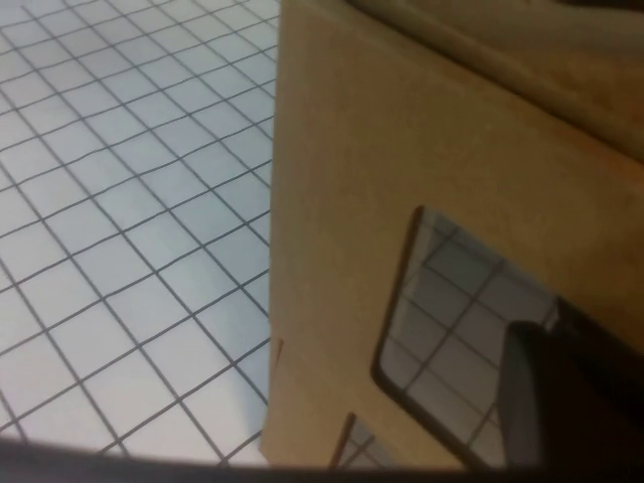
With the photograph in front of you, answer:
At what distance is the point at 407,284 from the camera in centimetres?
16.6

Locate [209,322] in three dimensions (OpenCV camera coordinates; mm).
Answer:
(-72, 52, 421)

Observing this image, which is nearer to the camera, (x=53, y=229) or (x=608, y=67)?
(x=608, y=67)

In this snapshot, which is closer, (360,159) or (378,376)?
(360,159)

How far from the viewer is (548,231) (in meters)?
0.117

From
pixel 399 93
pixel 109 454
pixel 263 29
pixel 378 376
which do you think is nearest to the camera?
pixel 399 93

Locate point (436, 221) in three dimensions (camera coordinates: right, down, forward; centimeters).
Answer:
(2.9, -0.6, 14.3)

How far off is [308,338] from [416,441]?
0.056 metres

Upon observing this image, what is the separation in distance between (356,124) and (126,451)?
28.2 centimetres

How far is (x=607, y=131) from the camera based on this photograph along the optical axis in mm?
105

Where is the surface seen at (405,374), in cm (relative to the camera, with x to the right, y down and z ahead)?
(2.9, 4.0, 19.1)

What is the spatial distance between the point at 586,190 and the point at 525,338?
2.9 centimetres

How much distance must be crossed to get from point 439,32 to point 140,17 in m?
0.685

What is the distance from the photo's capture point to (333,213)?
0.174 meters

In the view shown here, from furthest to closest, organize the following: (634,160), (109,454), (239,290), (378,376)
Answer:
(239,290), (109,454), (378,376), (634,160)

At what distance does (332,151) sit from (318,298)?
0.063m

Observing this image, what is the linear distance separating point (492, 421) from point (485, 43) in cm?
10.2

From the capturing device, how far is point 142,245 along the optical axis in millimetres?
471

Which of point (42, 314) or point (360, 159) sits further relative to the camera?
point (42, 314)

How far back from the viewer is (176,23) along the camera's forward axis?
0.719 meters

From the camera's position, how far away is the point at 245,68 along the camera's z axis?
2.147ft

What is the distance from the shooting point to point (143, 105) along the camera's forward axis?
60.3cm

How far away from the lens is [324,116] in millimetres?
156
